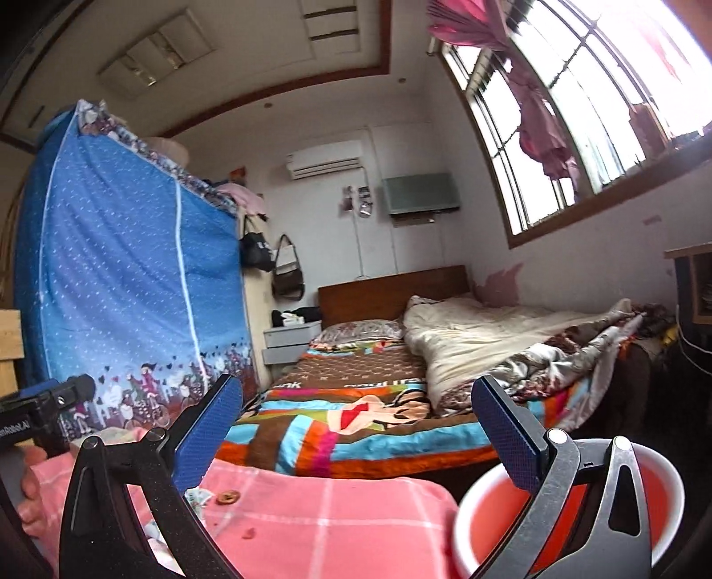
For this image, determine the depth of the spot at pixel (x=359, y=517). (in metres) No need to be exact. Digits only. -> 0.2
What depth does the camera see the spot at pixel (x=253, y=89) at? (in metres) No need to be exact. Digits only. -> 2.4
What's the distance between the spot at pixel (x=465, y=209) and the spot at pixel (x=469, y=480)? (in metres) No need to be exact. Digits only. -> 2.4
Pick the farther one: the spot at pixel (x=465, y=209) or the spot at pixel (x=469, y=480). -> spot at pixel (x=465, y=209)
